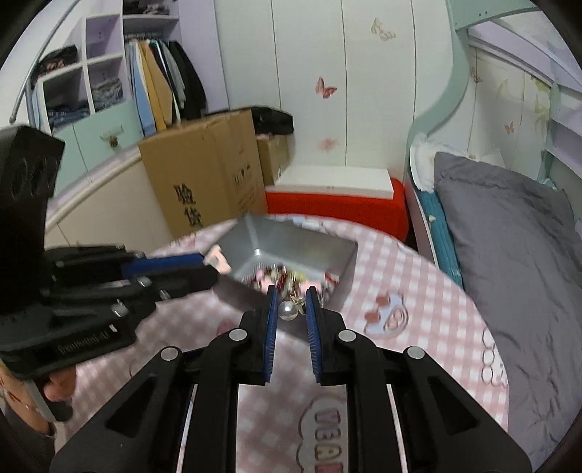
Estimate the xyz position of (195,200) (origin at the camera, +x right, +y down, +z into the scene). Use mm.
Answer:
(-395, -152, 875)

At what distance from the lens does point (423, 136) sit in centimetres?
101.3

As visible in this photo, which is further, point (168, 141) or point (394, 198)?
point (394, 198)

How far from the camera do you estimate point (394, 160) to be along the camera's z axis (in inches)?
47.11

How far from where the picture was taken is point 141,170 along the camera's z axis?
33.02 inches

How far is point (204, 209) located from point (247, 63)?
3.060 feet

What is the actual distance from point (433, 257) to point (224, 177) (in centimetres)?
79.6

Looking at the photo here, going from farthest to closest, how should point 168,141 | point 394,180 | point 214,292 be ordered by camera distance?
point 394,180 → point 168,141 → point 214,292

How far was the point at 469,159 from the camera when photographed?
2.682ft

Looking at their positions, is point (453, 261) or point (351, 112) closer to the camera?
point (453, 261)

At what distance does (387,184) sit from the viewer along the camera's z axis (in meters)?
1.09

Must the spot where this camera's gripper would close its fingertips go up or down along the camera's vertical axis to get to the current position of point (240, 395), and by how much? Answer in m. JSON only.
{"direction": "down", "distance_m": 0.108}

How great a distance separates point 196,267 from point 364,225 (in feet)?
3.61

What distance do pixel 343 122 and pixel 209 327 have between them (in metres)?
1.26

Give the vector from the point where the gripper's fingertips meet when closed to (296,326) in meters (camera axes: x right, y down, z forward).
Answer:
(0.005, 0.045, 0.065)

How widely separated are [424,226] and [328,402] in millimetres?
846

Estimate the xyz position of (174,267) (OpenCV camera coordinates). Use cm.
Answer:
(-6.6, 1.7, 11.5)

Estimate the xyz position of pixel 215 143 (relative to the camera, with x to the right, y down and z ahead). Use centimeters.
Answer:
(-25.6, -32.1, 69.4)

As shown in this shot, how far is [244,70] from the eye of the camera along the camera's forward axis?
3.487 ft

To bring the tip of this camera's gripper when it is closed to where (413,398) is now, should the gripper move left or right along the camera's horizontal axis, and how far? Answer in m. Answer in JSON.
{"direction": "right", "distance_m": 0.037}

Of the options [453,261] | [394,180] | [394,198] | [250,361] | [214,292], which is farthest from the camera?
[394,180]

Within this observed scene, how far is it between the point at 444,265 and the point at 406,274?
49.3 cm

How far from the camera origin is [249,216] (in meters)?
0.27

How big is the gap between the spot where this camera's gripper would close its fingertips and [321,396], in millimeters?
111

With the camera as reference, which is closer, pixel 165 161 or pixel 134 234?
pixel 165 161

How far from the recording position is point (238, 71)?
3.513 ft

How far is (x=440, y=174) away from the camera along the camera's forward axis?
2.806 ft
